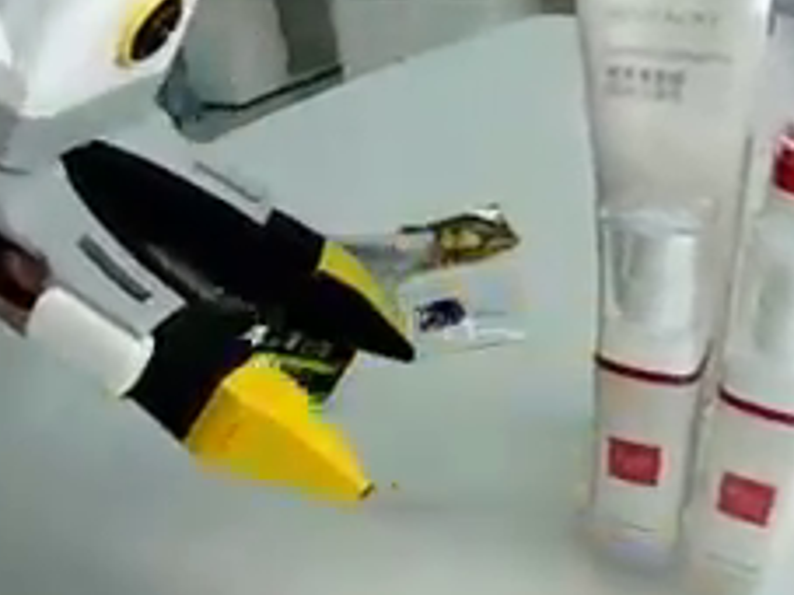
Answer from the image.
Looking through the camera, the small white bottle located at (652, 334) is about 175 mm away.
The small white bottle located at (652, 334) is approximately 27 mm in width.
